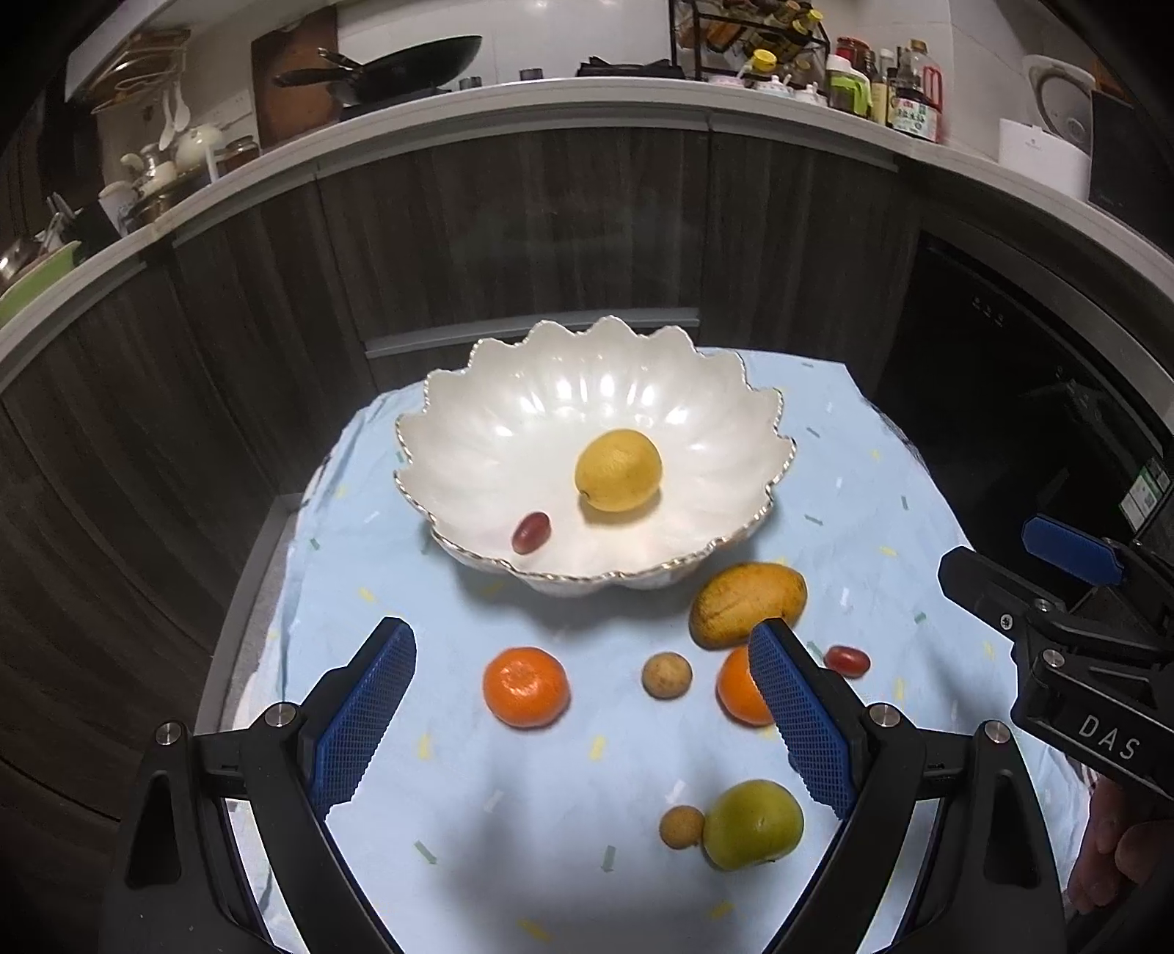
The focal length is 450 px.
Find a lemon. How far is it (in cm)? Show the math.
Location: (618, 468)
Edge pixels: (579, 491), (657, 452)
Apparent span = √((657 − 579)² + (491 − 452)²) = 87 px
Real span ≈ 5.9 cm
Distance = focal length × real span ÷ apparent span = 450 × 5.9 ÷ 87 = 30.5 cm
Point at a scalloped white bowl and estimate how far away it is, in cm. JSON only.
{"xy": [471, 411], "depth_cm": 37.1}
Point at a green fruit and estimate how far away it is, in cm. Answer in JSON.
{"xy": [753, 824], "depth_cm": 14.9}
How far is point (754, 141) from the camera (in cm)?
47.6
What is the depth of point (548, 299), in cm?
67.4
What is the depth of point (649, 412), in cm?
40.0
